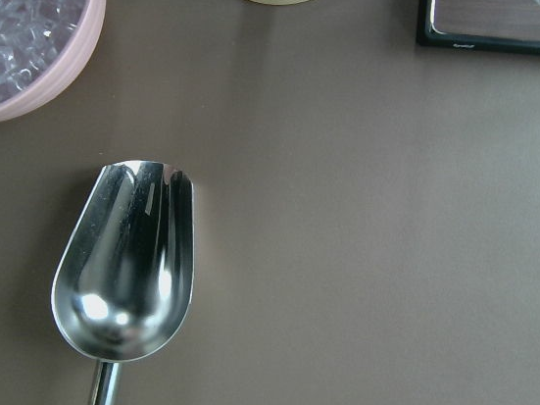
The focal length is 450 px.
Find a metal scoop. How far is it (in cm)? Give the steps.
Position in the image: (130, 260)
Endpoints: (56, 272), (181, 324)
Apparent size = sqrt((181 - 56)**2 + (324 - 272)**2) = 135 px
Actual size ~ 9.6 cm
Depth = focal length * actual size / apparent size = 450 * 9.6 / 135 = 32.0 cm
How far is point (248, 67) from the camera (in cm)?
36.2
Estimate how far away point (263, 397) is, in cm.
35.4
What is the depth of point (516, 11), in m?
0.355
